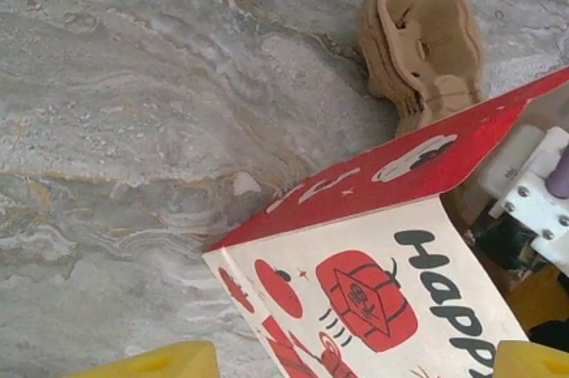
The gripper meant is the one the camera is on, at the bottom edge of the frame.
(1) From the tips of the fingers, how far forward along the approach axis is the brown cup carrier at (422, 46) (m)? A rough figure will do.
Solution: 0.41 metres.
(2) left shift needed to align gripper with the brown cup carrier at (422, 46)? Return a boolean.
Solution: False
